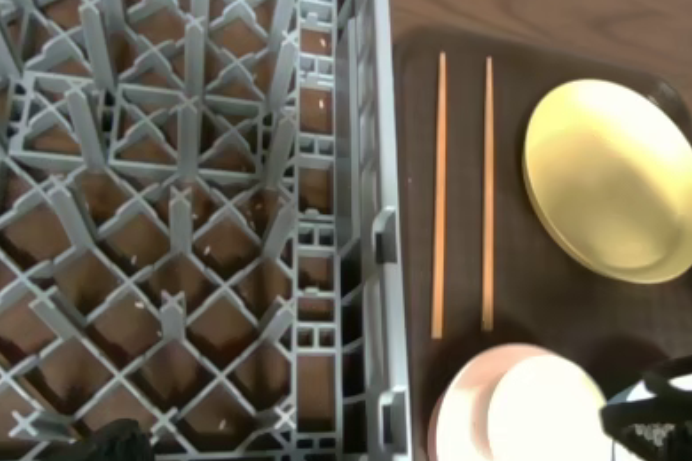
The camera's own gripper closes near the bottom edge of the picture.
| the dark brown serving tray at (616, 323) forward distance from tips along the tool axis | 0.312 m |
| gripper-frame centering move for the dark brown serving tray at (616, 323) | right: 0.172 m, down: 0.179 m |
